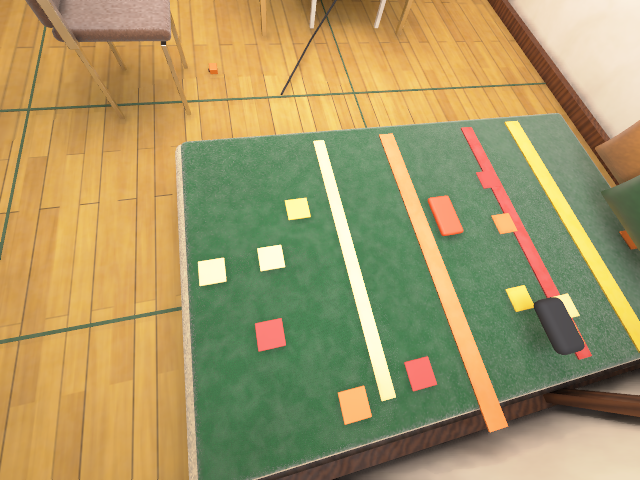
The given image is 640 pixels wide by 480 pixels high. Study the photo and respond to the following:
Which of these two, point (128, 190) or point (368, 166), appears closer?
point (368, 166)

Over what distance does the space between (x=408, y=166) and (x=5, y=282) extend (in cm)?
183.2

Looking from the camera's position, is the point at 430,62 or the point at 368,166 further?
the point at 430,62

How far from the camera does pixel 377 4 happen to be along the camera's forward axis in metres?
2.408

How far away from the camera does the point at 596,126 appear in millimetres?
2007

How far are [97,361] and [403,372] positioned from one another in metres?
1.200

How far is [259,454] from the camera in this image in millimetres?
813

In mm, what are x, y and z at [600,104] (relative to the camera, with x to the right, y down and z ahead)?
(1983, -958, 2015)

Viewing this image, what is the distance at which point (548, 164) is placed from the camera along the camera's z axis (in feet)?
4.649

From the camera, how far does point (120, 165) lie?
151.3 cm

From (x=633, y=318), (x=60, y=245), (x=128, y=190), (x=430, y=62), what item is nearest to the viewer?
(x=633, y=318)

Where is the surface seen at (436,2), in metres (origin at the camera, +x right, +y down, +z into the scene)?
(1.038, -2.116, 2.539)

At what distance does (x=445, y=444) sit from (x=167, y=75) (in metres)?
2.449

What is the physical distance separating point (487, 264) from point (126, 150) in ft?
6.140

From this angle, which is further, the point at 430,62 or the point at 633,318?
the point at 430,62

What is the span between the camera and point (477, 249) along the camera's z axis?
117.2cm

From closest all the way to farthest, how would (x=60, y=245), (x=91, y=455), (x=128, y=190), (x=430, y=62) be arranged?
(x=91, y=455)
(x=60, y=245)
(x=128, y=190)
(x=430, y=62)

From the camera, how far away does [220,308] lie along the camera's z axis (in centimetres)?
95.4

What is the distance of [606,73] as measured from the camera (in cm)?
195.6

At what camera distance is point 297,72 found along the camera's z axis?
77.24 inches

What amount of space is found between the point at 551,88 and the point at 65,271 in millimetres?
3382

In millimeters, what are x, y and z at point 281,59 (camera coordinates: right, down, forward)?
(-269, -1262, 1992)

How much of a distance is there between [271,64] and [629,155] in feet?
6.513
